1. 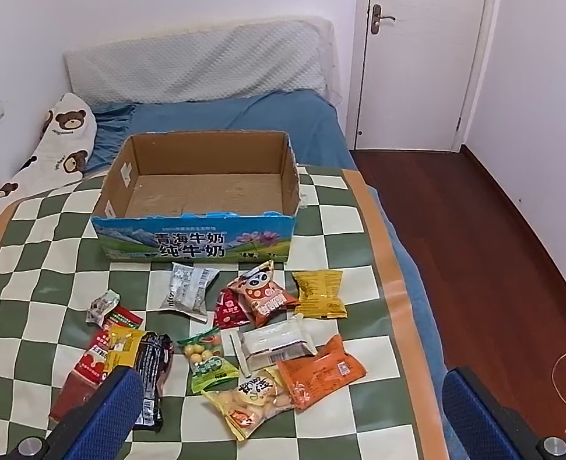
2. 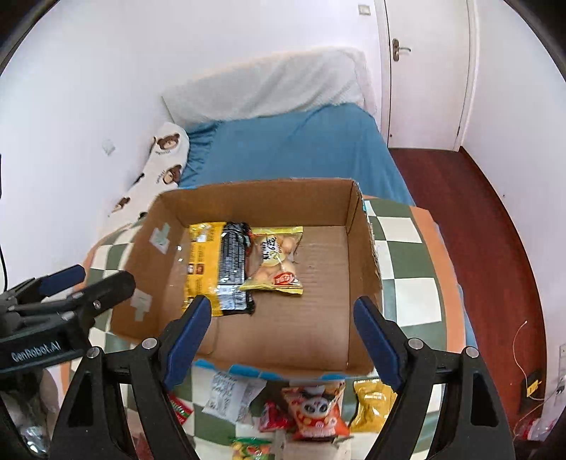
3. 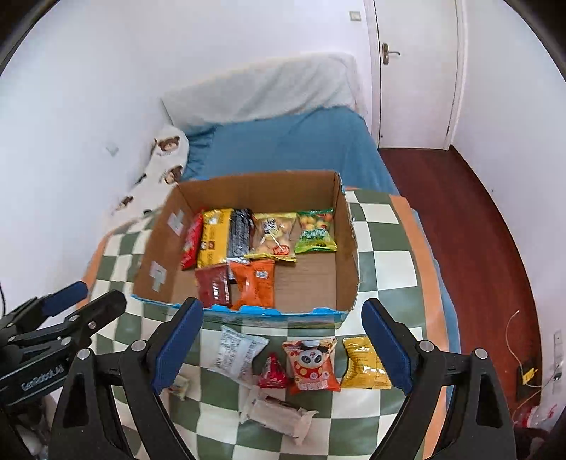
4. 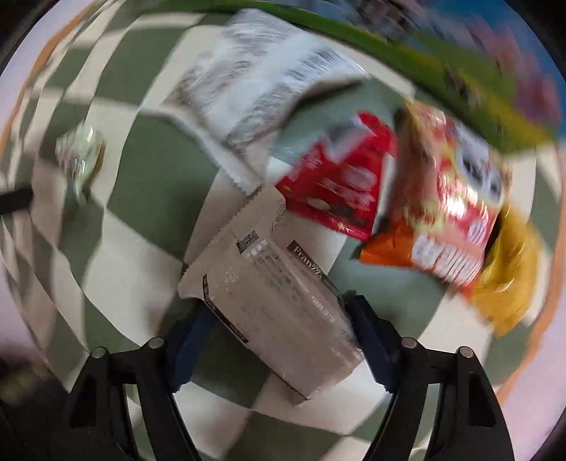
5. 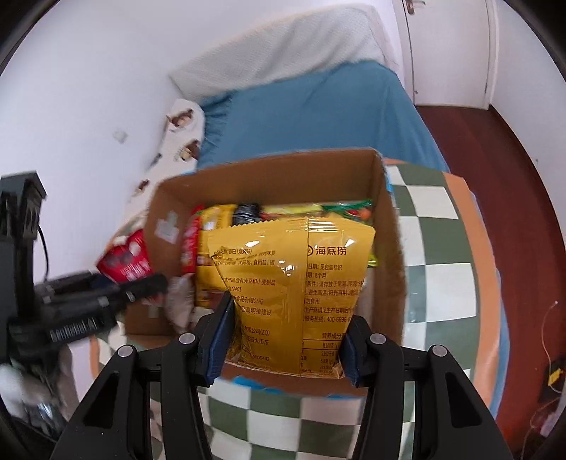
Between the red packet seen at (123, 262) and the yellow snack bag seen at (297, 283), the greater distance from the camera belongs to the red packet.
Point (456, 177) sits twenty-nine centimetres from the camera.
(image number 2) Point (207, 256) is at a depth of thirty-three centimetres.
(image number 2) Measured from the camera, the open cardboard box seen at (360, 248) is twenty-seven centimetres away.
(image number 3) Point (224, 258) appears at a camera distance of thirty-nine centimetres.
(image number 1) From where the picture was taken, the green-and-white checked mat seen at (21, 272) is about fifty-nine centimetres away.
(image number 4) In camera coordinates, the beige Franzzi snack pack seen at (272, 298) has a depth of eight centimetres.
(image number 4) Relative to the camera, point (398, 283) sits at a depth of ten centimetres.
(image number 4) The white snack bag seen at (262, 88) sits eight centimetres from the camera.
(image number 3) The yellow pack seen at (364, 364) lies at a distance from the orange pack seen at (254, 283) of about twenty-two centimetres.
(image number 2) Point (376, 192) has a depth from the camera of eighty-one centimetres.
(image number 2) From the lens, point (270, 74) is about one hundred nineteen centimetres away.
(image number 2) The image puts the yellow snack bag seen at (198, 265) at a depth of thirty-three centimetres.
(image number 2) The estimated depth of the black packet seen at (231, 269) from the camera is thirty-three centimetres.
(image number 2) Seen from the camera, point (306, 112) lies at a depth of one hundred thirty-two centimetres.
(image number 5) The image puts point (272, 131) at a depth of ninety-nine centimetres.
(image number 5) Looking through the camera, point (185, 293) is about thirty centimetres away.
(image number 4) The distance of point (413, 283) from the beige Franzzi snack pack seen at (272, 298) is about eight centimetres.
